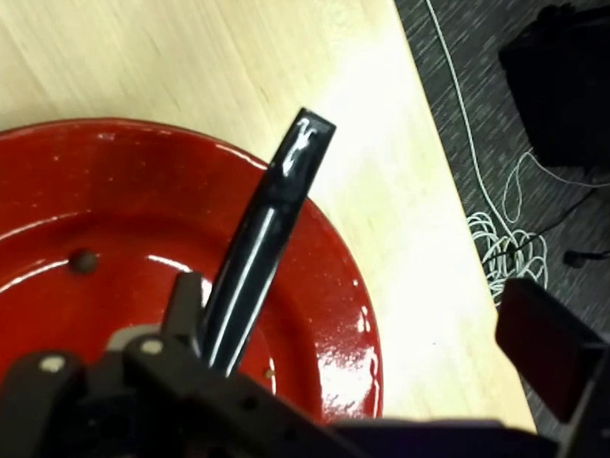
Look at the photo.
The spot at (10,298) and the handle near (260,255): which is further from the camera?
the spot at (10,298)

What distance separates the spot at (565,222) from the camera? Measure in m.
approx. 2.204 m

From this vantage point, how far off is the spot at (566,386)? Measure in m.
approx. 0.134 m

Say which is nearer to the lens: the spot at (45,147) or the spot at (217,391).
the spot at (217,391)

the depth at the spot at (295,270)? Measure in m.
approx. 0.240 m

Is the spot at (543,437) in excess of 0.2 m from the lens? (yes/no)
no

